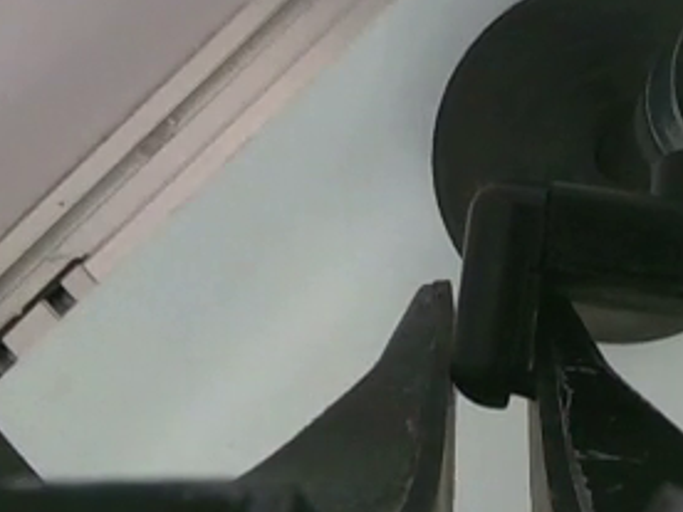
how far between the point at [243, 213] and the point at [189, 273]
In cm, please. Format: JSON
Answer:
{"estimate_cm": 2.7}
Determine whether the point at [454, 21] is located at a distance greater than 20cm from the camera. Format: JSON
Answer:
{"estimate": true}
how much further back is the point at [585, 80] compared to the point at [374, 401]
In cm, please. Format: JSON
Answer:
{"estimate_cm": 17.7}
Looking at this photo, what's the depth of the point at [243, 213], in cm? Format: JSON
Answer:
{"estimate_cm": 33.5}
Range to the point at [575, 290], in cm? Format: JSON
Answer:
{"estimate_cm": 12.3}
Find the depth of the point at [189, 273]. In cm, please. Format: JSON
Answer:
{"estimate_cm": 33.9}
How far back from the lens is the point at [290, 134], in cm? Format: JSON
Answer:
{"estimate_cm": 33.1}
